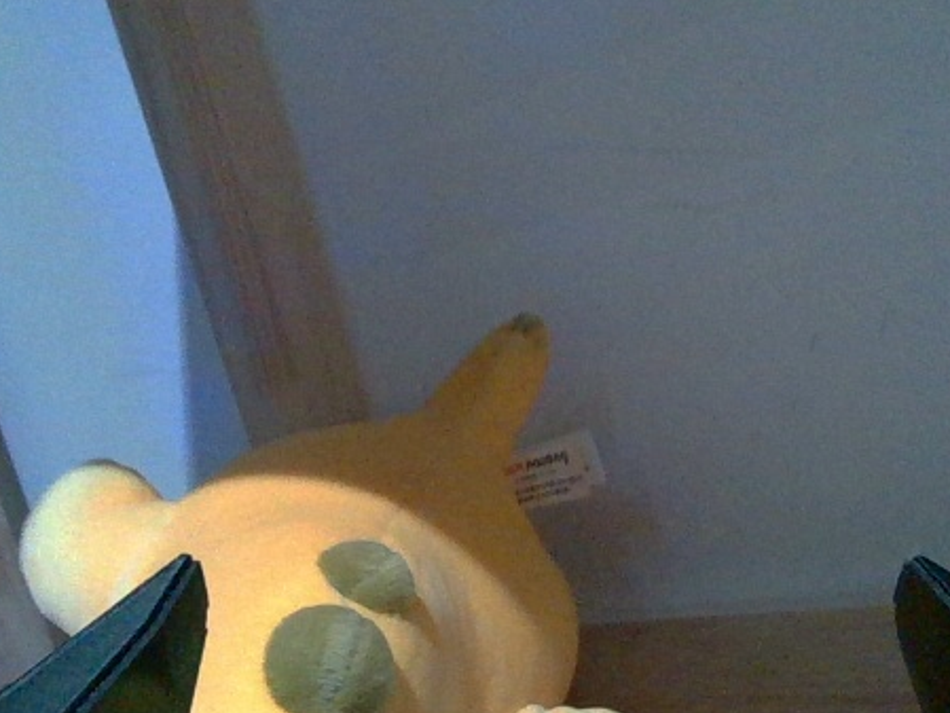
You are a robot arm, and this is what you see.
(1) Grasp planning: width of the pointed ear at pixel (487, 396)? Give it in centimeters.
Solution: 3.2cm or so.
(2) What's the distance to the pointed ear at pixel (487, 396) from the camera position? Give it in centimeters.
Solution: It's roughly 31.9cm from the lens.
